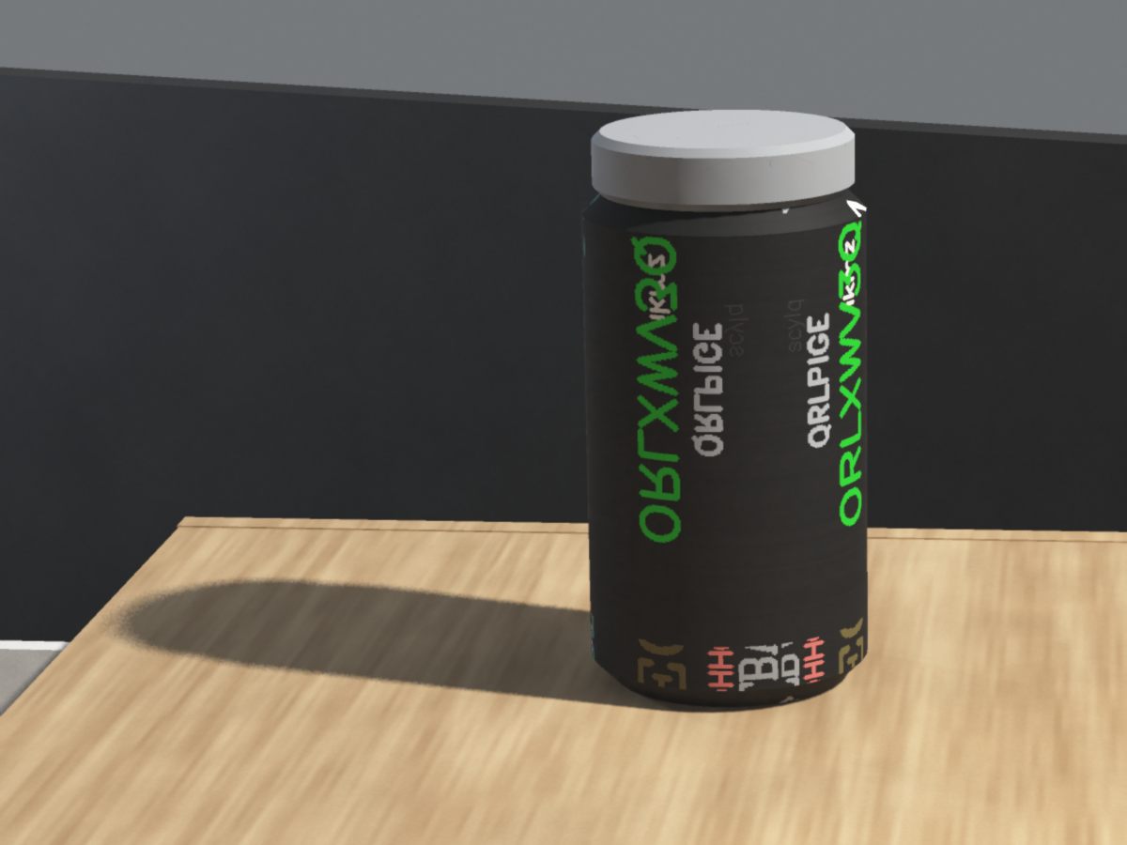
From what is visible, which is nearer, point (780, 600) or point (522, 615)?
point (780, 600)

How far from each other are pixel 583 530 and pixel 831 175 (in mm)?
210

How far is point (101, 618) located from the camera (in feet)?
3.128

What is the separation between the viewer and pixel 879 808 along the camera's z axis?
2.608 ft

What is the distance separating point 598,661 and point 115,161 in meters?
0.695

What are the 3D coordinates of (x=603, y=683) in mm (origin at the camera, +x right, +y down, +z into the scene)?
(10, 65, 888)

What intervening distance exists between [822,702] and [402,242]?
624 millimetres

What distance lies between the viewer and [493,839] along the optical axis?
782mm

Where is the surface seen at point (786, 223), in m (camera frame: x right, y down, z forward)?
(0.052, -0.047, 0.838)

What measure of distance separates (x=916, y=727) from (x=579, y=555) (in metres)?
0.176

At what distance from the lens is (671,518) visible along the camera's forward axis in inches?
33.60

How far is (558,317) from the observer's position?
56.45 inches

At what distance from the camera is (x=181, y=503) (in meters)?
1.549

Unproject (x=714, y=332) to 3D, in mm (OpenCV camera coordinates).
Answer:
(35, -21, 840)

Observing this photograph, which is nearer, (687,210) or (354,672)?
(687,210)

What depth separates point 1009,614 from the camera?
937mm

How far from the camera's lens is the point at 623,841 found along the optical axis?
779 millimetres

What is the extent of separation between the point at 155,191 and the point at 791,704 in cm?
71.0

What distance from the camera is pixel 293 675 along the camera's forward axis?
90.0 centimetres

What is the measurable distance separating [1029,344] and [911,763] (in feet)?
1.740

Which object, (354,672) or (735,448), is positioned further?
(354,672)
